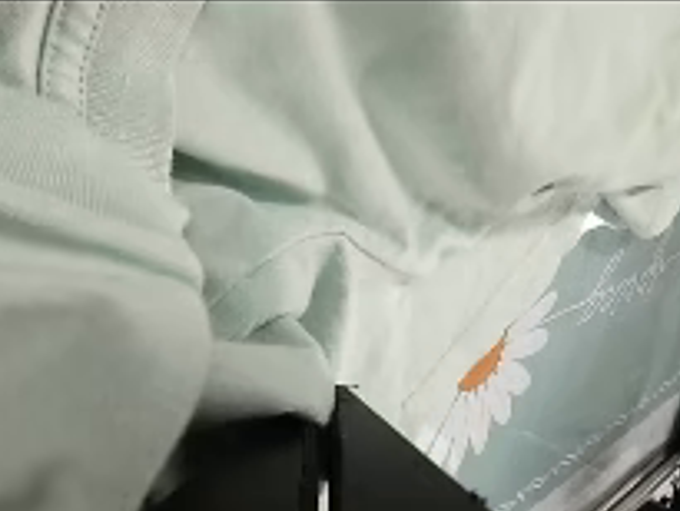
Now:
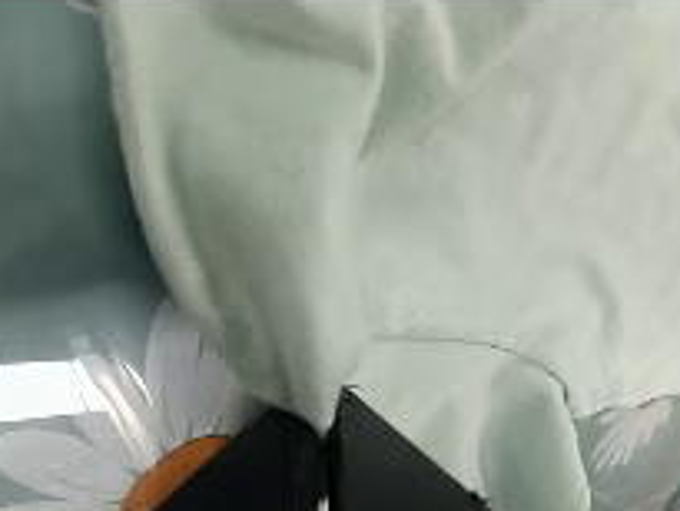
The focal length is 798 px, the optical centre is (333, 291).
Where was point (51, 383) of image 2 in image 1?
out of view
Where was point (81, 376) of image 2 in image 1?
out of view
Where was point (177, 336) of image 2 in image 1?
out of view
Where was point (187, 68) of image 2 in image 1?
out of view
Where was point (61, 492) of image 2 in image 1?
out of view
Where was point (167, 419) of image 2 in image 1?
out of view
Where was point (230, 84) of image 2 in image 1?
out of view
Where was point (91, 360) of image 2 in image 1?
out of view
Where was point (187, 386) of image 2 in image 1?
out of view
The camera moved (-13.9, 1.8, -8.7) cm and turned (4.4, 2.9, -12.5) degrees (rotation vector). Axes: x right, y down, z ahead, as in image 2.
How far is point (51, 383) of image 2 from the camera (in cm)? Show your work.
Match in image 1: out of view, so can't triangulate
Estimated depth ≈ 15.8 cm
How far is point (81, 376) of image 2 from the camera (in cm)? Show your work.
Match in image 1: out of view, so can't triangulate
Estimated depth ≈ 16.2 cm
